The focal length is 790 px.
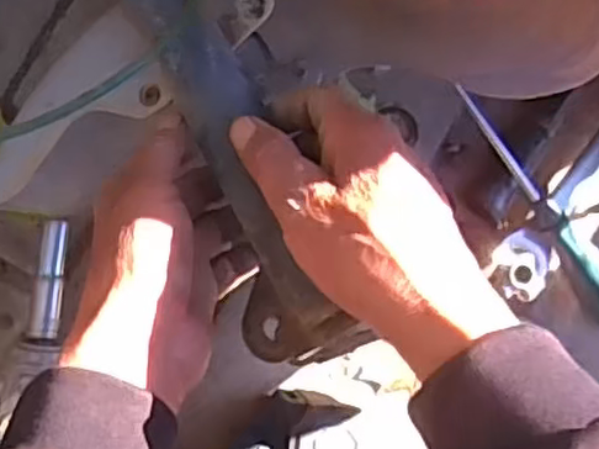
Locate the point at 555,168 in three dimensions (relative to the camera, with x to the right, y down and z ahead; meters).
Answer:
(0.187, -0.044, 0.626)

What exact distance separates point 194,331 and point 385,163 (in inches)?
4.29

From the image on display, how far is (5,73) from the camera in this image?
21.23 inches

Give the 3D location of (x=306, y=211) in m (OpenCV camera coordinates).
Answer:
(0.002, -0.005, 0.313)

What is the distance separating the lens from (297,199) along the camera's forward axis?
12.44 inches

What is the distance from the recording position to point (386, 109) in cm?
59.8

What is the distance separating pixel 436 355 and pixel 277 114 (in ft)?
0.507

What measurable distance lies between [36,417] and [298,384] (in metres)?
0.293

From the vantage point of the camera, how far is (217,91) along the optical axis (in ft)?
1.242

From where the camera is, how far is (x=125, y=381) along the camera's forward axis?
0.309 metres

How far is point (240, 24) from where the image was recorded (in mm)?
406

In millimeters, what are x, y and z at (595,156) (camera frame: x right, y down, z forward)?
(212, -52, 614)

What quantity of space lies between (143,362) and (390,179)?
4.76 inches

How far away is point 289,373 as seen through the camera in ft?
1.875

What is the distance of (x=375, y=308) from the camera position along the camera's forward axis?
0.298 m

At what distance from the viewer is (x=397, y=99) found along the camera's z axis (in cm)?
59.9
